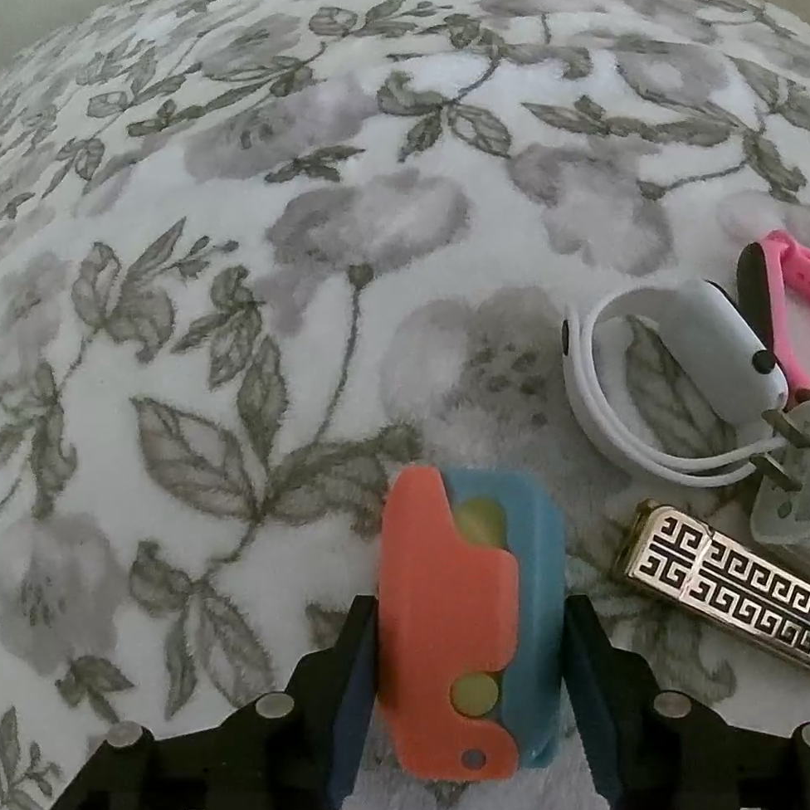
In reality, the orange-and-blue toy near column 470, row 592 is 4cm wide.
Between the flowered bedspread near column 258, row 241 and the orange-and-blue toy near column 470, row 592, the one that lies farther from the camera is the flowered bedspread.
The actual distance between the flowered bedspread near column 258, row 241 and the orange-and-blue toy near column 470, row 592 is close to 13cm.
